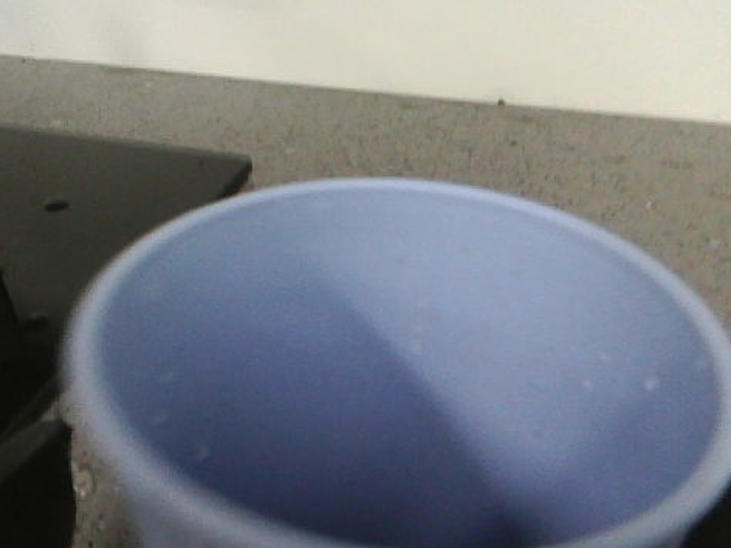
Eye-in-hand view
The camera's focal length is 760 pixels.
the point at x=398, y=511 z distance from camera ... 136 mm
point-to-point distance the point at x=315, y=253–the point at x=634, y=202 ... 253 mm
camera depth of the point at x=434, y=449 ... 133 mm
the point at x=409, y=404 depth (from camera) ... 132 mm
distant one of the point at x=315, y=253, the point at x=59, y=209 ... the point at x=59, y=209
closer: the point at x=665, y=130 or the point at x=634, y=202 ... the point at x=634, y=202
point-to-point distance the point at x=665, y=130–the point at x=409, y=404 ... 314 mm
